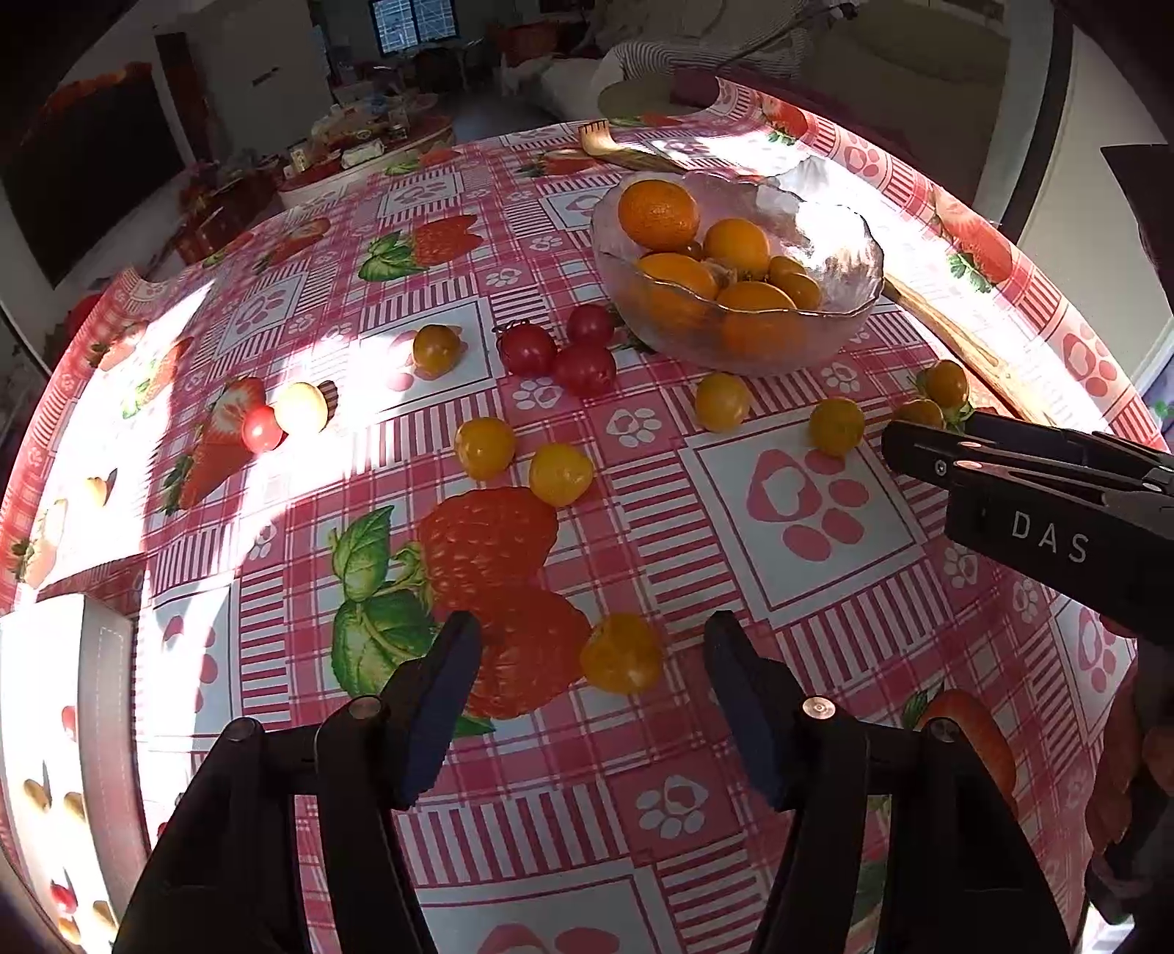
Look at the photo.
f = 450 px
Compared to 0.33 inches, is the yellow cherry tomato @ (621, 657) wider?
yes
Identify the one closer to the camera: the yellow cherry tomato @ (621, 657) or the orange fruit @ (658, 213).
the yellow cherry tomato
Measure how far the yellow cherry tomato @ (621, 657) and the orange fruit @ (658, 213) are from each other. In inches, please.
6.6 inches
